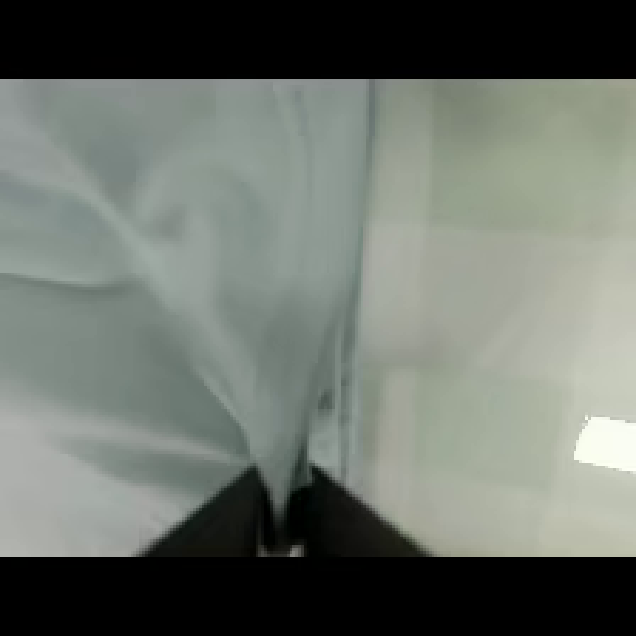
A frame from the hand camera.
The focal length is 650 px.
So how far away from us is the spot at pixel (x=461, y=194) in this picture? It's roughly 159 mm from the lens.
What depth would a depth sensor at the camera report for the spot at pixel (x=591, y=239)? About 154 mm.
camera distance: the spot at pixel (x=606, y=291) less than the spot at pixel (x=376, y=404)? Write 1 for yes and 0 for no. 1
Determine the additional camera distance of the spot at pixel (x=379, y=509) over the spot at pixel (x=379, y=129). By about 84 mm.
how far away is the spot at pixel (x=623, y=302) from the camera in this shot The camera is 161 mm from the spot at pixel (x=623, y=302).
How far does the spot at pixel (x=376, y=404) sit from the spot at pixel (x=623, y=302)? Around 76 mm.
